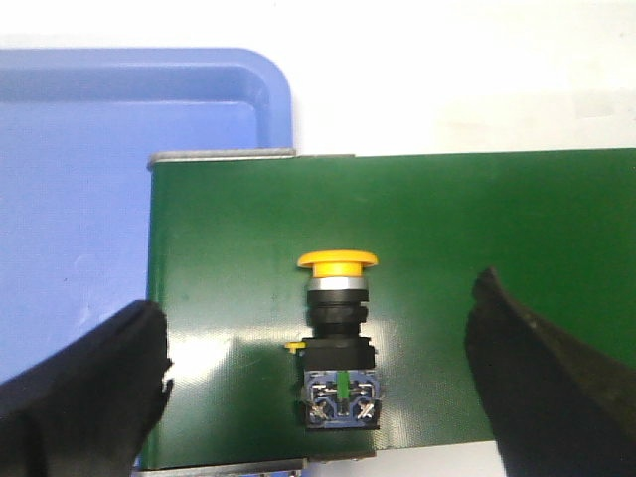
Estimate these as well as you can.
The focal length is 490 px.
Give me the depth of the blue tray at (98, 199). 31.8 cm
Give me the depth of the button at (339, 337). 22.2 cm
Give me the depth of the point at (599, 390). 7.0 cm
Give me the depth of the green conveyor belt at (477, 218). 26.3 cm
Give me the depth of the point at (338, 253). 23.6 cm
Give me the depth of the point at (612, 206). 27.0 cm
